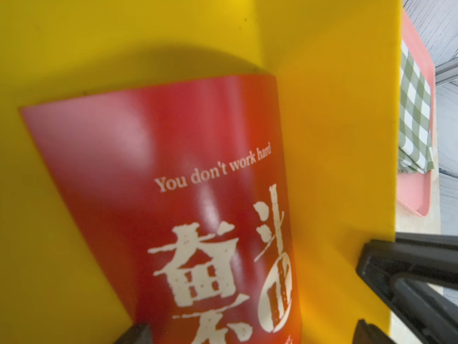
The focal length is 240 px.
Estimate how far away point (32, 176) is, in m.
0.071
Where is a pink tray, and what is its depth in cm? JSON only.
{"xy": [414, 185], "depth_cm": 40.3}
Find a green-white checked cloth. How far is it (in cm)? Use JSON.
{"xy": [414, 87], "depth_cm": 39.0}
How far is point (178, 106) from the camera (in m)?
0.065
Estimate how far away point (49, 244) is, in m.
0.075
